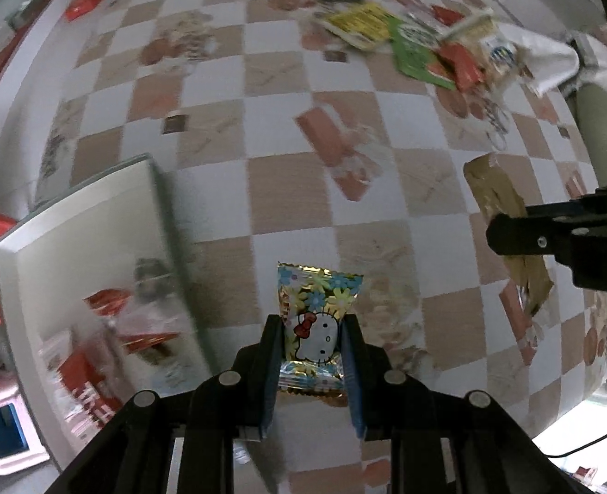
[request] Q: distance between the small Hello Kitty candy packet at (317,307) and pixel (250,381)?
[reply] Approx. 51 mm.
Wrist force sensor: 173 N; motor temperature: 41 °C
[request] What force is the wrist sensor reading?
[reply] The wrist force sensor reads 173 N.
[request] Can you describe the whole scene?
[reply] A black gripper is over a table covered with a brown and white checked cloth, with a shiny cartoon-cat packet between its jaws. An open white box holding some packets is on the left, and more colourful packets lie at the far end of the table. Part of another black gripper reaches in from the right, next to a gold-brown wrapper.
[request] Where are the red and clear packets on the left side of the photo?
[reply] Inside the open white box
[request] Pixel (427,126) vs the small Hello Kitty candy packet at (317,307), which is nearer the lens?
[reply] The small Hello Kitty candy packet at (317,307).
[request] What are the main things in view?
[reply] Gripper jaws, small wrapped packets, an open box, a checked tablecloth
